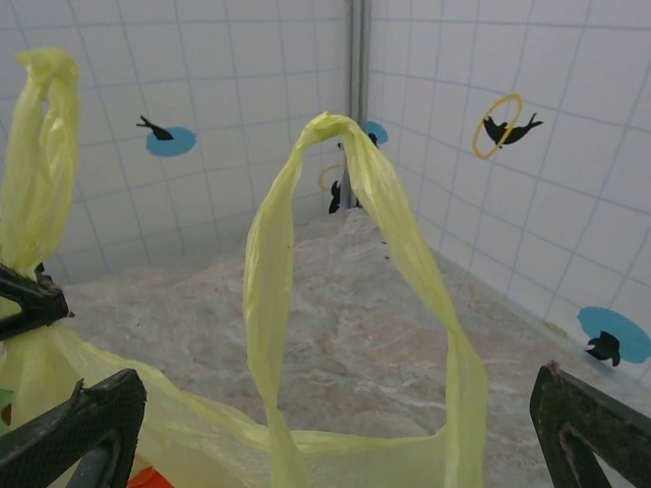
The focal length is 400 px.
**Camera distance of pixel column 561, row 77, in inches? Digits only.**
18.9

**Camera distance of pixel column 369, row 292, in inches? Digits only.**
24.8

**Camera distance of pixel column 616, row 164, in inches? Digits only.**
17.8

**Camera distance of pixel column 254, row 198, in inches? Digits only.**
32.4

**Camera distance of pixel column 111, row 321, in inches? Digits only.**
22.6

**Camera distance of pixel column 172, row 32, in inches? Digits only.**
24.3

